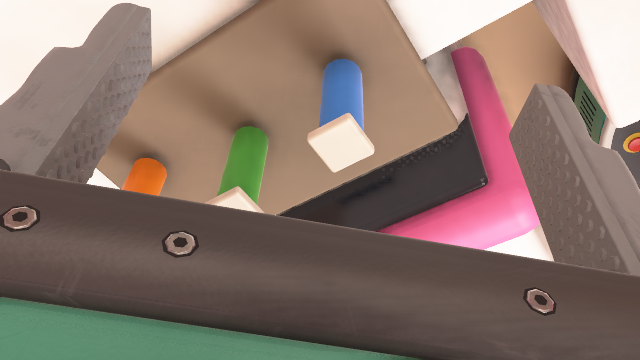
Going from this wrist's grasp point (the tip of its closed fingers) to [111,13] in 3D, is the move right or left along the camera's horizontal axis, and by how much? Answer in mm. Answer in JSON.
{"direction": "left", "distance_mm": 61}

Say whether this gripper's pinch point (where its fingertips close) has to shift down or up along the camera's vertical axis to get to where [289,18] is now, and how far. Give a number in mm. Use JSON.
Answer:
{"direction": "up", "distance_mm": 79}

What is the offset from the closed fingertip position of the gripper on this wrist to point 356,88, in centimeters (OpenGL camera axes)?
(1.7, 2.8, -19.2)

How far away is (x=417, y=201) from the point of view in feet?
2.089

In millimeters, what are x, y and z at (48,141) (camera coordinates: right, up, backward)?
(-51, 7, -102)

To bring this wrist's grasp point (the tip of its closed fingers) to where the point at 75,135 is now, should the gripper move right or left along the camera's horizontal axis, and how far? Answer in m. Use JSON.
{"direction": "left", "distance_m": 0.055}

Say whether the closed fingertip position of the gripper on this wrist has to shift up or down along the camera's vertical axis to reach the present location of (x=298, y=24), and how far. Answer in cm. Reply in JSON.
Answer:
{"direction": "up", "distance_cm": 7.6}

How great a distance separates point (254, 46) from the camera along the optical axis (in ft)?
1.269

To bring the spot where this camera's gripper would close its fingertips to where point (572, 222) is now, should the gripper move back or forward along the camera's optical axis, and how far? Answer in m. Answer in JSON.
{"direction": "back", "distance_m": 0.034}

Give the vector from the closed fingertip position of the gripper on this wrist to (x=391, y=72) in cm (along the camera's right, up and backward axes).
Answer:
(4.5, 4.7, -23.4)

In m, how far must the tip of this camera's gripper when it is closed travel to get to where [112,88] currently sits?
0.065

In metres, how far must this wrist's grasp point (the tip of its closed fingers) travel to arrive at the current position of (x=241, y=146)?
0.244

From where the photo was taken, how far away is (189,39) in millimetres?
399

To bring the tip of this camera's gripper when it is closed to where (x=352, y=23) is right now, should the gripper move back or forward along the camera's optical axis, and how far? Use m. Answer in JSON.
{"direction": "forward", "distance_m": 0.211}

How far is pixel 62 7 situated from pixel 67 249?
37.6cm

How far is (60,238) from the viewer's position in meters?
0.070

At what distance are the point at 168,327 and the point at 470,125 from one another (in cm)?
65.8

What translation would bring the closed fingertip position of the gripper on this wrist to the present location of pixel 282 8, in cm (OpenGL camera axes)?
(-3.2, 8.5, -20.6)

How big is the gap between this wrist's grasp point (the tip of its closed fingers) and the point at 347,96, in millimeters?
180

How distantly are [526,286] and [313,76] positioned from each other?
13.23 inches
